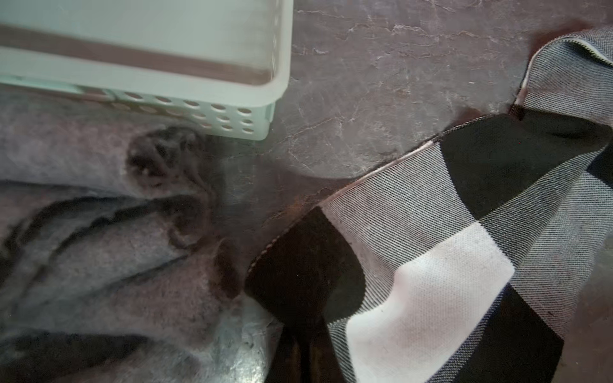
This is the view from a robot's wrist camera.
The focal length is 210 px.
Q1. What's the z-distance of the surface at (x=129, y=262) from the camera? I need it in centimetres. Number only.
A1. 10.6

